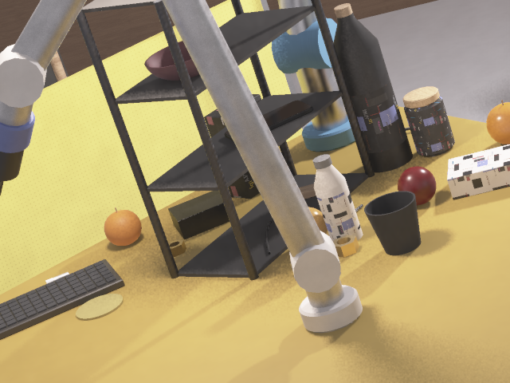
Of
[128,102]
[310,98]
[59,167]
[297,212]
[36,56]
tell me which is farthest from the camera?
[59,167]

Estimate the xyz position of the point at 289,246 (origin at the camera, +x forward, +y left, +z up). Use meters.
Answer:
(2.647, -0.052, -0.083)

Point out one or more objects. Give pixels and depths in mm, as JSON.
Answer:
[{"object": "bottle", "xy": [370, 92], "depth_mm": 3151}]

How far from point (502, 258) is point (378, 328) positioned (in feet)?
0.781

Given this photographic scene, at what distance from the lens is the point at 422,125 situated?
317.5cm

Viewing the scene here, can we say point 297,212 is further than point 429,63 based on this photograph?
No

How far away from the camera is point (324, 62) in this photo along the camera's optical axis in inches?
131.10

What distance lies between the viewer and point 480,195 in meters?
2.972

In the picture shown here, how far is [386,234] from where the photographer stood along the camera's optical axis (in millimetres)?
2833

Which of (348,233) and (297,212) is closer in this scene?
(297,212)

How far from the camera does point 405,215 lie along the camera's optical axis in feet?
9.244

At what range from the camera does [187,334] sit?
2.825m

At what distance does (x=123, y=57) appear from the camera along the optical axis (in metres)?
3.668

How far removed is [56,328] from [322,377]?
64.8cm

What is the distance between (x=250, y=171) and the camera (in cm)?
260.5

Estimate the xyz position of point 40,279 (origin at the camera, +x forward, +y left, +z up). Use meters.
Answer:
(3.254, 0.399, -0.164)

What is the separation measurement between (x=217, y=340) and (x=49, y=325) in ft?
1.326

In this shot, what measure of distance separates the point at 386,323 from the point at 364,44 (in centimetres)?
67.4
